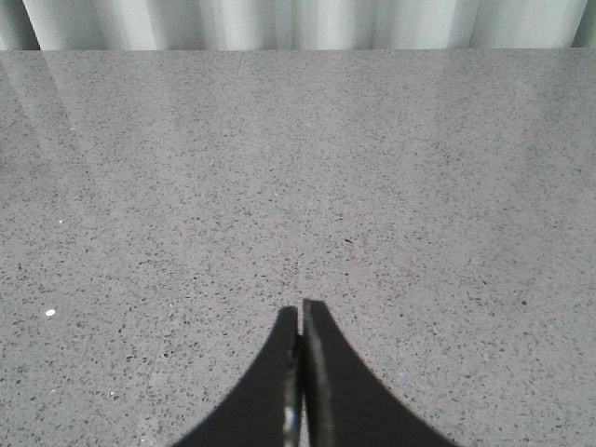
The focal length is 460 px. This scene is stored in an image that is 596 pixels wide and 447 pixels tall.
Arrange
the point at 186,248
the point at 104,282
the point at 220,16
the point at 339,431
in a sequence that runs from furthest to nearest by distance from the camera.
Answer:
the point at 220,16, the point at 186,248, the point at 104,282, the point at 339,431

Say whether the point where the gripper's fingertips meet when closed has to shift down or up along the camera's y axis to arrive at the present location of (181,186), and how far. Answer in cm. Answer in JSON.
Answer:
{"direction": "up", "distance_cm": 5.5}

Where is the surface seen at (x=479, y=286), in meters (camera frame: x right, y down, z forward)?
(0.128, 0.051, 0.320)

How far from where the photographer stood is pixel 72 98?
52.7 centimetres

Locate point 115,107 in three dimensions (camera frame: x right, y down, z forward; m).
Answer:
(-0.198, -0.117, 0.511)

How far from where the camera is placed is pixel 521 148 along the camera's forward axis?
17.44 inches

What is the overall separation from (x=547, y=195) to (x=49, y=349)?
0.39 m

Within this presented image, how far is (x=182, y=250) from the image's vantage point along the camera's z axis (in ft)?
1.14

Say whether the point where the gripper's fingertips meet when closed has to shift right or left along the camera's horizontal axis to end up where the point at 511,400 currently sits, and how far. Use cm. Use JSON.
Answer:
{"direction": "right", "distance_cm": 11.9}

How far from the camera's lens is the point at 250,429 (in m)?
0.07

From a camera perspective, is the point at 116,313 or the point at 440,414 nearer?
the point at 440,414

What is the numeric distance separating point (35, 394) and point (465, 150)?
1.294ft

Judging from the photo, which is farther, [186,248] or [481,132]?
[481,132]

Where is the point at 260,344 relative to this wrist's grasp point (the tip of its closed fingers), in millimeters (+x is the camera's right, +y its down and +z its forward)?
(-25, 50, 171)

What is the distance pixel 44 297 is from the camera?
12.49 inches

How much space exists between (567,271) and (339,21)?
424 mm

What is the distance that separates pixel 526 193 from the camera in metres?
0.39

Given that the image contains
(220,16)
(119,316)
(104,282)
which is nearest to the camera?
(119,316)

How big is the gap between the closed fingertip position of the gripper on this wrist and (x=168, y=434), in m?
0.17

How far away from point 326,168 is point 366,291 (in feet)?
0.47

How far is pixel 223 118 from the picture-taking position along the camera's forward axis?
1.613 feet

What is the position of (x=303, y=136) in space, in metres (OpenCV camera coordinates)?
(0.008, -0.077, 0.464)

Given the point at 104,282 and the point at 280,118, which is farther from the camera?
the point at 280,118

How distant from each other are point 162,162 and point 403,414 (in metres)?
0.40

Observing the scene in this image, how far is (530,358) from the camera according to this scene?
279mm

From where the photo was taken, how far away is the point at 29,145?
1.498ft

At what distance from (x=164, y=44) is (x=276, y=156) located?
304 mm
